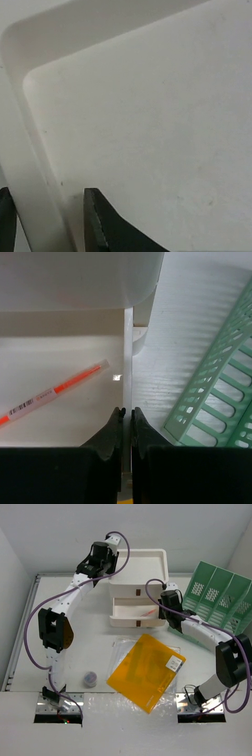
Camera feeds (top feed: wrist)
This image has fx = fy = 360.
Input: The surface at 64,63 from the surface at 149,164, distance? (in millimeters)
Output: 58 millimeters
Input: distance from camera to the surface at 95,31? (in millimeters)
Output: 157 millimeters
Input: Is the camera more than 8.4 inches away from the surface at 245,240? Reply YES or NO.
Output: NO
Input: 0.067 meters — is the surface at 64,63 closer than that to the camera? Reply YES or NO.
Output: NO
